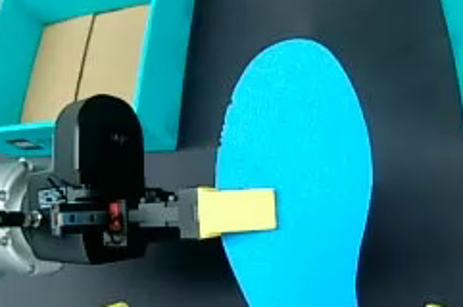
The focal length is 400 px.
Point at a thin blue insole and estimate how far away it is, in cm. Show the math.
Position in the image: (296, 142)
Endpoints: (227, 252), (360, 248)
Apparent size = √((360 - 227)² + (252 - 248)²) = 133 px
True size ≈ 7.3 cm
Distance from the camera = focal length · true size / apparent size = 400 · 7.3 / 133 = 22.0 cm
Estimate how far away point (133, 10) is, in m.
0.682
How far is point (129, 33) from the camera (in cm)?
67.1
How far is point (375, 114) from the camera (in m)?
0.567
